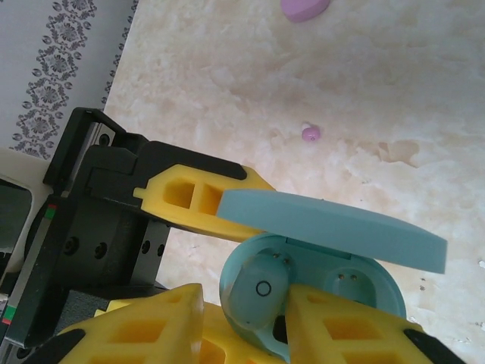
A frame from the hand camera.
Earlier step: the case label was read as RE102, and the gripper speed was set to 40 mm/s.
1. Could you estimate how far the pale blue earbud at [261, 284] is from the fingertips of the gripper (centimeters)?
Approx. 0.7 cm.
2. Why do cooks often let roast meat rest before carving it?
Resting helps the meat hold on to more of its juices when it is cut.
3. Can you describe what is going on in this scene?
A gripper with yellow fingers is positioned around a small teal case whose lid is open. The case is over a pale, mottled surface with a couple of purple items farther away. A grey and white area with a dark ornate pattern shows in the upper left corner.
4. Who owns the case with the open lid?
Can't tell from the photo.
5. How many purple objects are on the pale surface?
Two.
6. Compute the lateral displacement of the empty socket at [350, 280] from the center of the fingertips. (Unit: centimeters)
3.4 cm to the right.
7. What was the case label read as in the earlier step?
The case label was read as RE102.
